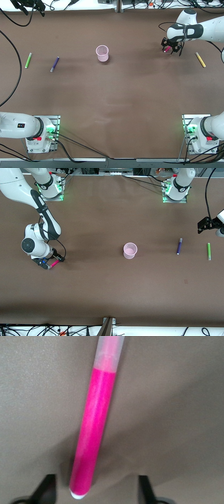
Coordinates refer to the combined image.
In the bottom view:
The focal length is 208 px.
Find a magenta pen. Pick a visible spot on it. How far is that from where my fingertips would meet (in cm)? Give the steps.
Where the fingertips would meet: at (98, 485), depth ~ 16.4 cm
Magenta pen: at (95, 422), depth ~ 14.0 cm
Ahead = object depth - fingertip depth = 14.0 - 16.4 = -2.4 cm
Right of the fingertips ~ 0.0 cm
Down from the fingertips ~ -5.1 cm
Distance = sqrt(ahead**2 + right**2 + down**2) = sqrt((-2.4)**2 + 0.0**2 + (-5.1)**2) = 5.6 cm
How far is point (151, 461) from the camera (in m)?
0.160
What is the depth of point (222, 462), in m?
0.160
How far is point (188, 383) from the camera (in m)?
0.143
